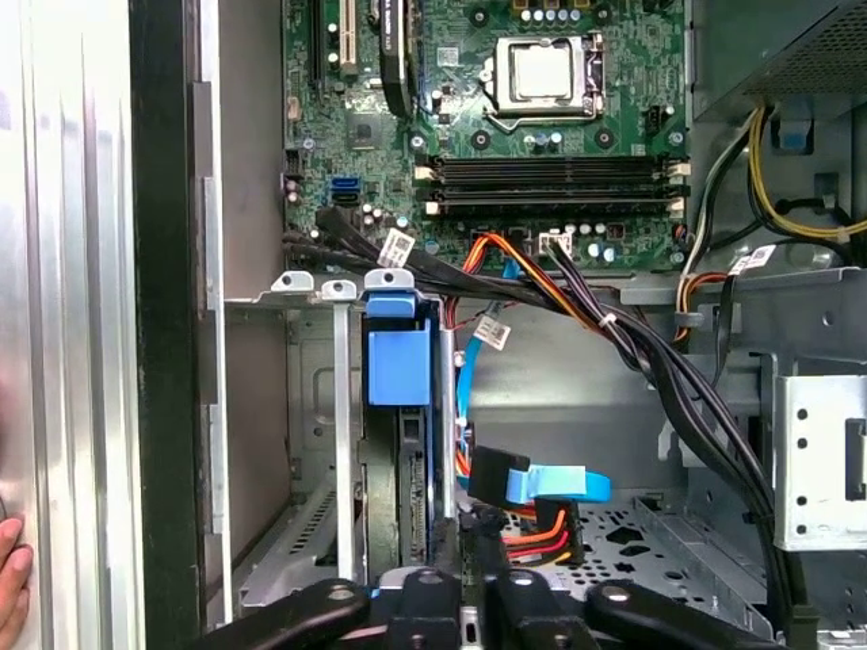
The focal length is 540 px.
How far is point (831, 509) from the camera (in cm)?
18.2
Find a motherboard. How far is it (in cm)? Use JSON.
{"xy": [453, 121], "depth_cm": 32.4}
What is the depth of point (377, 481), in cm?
19.5
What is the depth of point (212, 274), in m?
0.178
